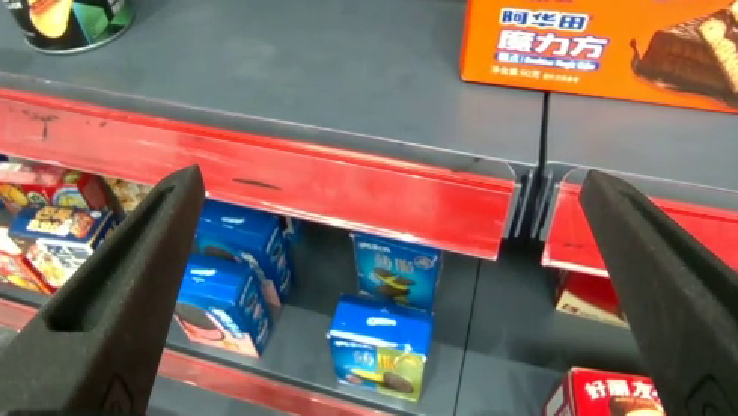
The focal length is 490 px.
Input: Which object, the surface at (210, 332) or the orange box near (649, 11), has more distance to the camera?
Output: The surface at (210, 332) is farther.
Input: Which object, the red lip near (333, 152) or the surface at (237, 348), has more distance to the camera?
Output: The surface at (237, 348) is farther.
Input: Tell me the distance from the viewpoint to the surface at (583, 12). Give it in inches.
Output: The surface at (583, 12) sits about 8.7in away.
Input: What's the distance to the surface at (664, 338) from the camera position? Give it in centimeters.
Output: 9.2cm.
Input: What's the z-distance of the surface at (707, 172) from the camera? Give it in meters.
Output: Its depth is about 0.218m.
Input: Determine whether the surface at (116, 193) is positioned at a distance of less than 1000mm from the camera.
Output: Yep
